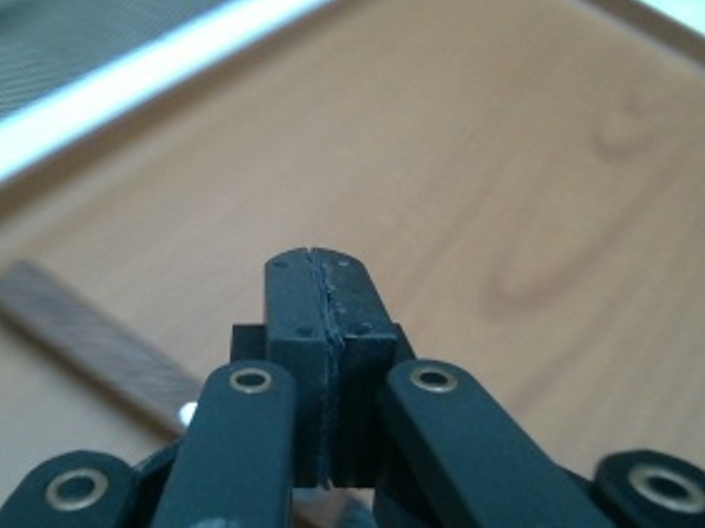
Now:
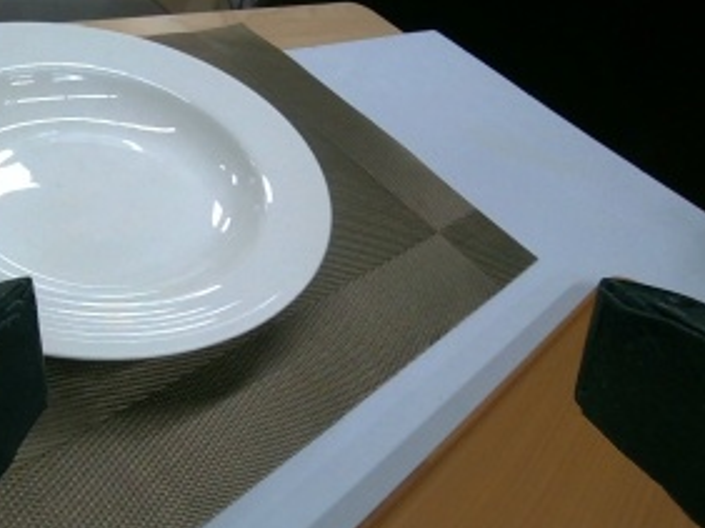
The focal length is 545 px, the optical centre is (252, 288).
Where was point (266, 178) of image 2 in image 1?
out of view
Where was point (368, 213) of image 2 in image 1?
out of view
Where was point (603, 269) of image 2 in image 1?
out of view
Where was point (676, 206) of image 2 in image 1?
out of view
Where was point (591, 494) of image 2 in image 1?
[400, 127]
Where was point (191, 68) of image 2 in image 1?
out of view
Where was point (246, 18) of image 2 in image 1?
out of view
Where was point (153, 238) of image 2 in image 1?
out of view
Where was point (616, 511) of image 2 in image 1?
[429, 141]
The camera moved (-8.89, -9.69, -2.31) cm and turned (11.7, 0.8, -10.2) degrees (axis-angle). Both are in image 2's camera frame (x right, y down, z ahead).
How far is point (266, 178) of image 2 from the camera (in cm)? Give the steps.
In image 1: out of view, so can't triangulate
Depth ≈ 27.2 cm
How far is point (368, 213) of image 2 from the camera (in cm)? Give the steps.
In image 1: out of view, so can't triangulate
Depth ≈ 32.8 cm
